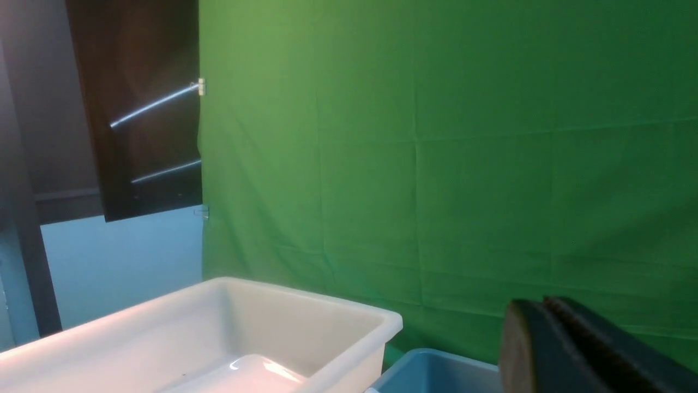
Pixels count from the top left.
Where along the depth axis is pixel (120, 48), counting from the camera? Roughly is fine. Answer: I'd say 1033 mm.
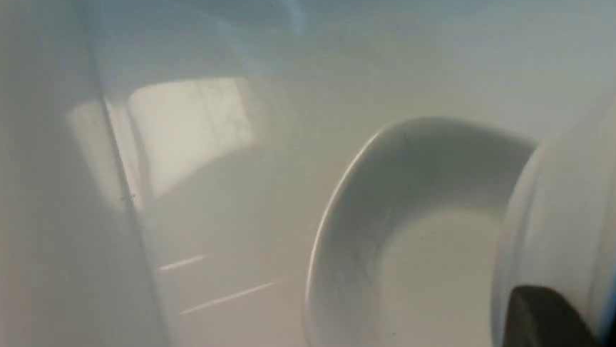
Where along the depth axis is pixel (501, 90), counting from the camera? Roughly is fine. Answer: I'd say 303 mm.
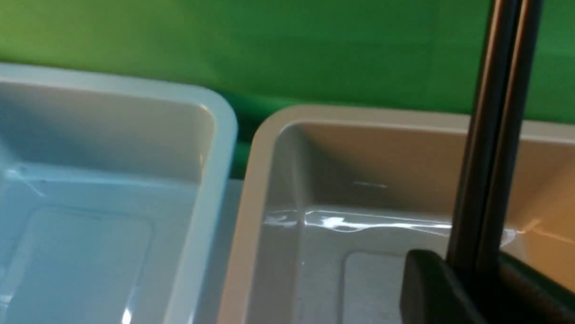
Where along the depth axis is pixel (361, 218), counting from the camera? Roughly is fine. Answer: I'd say 311 mm.
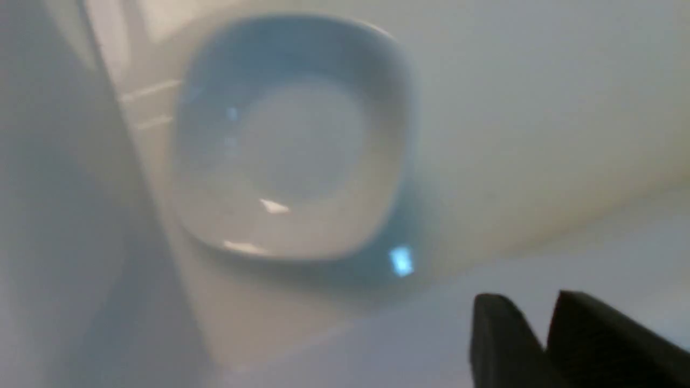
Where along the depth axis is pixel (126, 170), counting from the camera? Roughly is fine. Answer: I'd say 267 mm.
